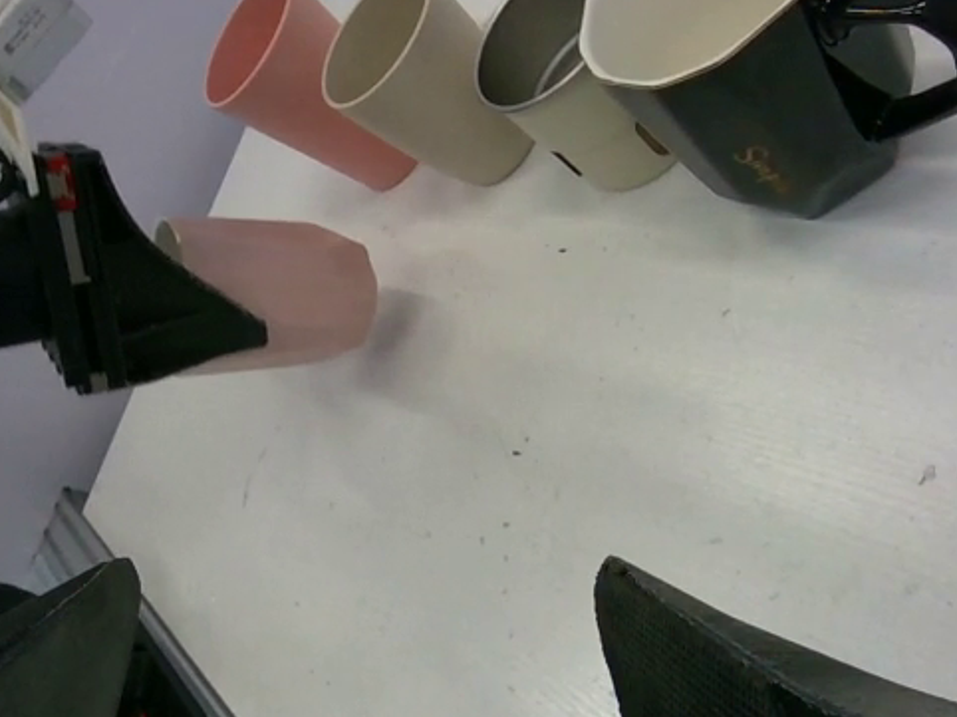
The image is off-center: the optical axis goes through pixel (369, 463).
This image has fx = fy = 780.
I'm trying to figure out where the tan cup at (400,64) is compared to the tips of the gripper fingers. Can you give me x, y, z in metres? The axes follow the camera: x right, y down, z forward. [0.016, -0.204, 0.213]
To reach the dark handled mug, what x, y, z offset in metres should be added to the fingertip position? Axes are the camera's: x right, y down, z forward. [0.120, -0.131, 0.078]
